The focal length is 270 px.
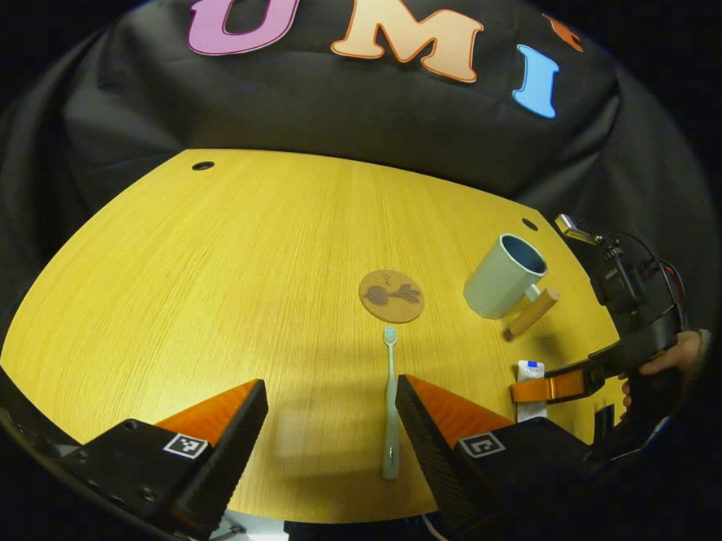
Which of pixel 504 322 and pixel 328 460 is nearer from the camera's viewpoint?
pixel 328 460

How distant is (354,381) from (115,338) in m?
0.263

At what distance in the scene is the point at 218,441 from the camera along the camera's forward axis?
0.221ft

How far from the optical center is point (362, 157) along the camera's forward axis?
61.3 cm

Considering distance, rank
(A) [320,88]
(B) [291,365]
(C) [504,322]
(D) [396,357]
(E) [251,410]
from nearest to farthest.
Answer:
(E) [251,410] < (B) [291,365] < (D) [396,357] < (C) [504,322] < (A) [320,88]

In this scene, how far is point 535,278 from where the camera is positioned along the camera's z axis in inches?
9.38

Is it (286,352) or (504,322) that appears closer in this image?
(286,352)

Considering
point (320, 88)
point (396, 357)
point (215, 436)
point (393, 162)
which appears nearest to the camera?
point (215, 436)

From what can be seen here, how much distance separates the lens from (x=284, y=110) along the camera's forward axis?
19.46 inches

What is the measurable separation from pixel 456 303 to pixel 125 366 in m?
0.392

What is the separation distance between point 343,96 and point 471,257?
19.23 inches

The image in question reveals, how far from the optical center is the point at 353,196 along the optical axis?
1.572 feet

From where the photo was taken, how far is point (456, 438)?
7.8cm

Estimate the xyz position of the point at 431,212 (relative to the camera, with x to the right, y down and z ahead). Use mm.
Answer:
(142, -131, 494)

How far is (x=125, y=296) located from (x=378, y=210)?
16.75 inches

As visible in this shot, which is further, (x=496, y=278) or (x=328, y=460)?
(x=496, y=278)

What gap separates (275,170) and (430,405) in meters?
0.557

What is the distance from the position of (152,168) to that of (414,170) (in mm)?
748

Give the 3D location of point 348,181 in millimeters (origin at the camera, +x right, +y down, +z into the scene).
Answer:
(-24, -216, 526)

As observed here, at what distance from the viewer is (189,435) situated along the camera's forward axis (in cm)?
6.5

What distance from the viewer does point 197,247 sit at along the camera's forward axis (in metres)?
0.302

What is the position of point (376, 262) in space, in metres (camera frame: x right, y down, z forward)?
(0.021, -0.012, 0.347)

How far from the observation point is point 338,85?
45.1cm
